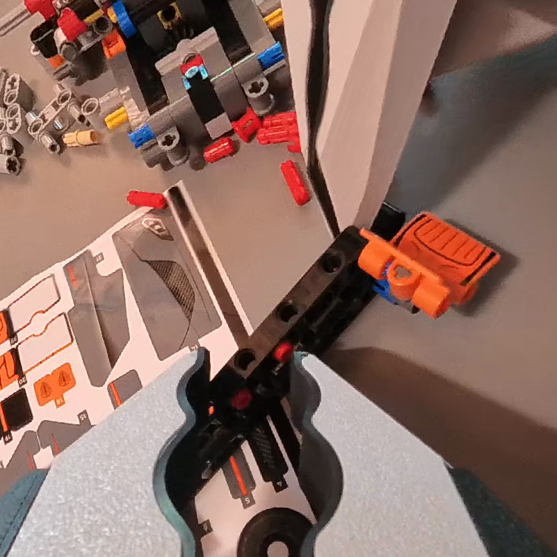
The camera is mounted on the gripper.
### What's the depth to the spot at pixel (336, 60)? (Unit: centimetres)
Its depth is about 13.7 centimetres.

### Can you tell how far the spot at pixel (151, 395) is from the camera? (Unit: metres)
Its depth is about 0.110 metres.

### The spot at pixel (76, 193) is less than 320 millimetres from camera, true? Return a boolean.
true

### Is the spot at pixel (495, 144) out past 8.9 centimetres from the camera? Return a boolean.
true

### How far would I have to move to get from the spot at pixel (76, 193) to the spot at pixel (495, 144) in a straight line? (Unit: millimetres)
Looks like 148 millimetres.

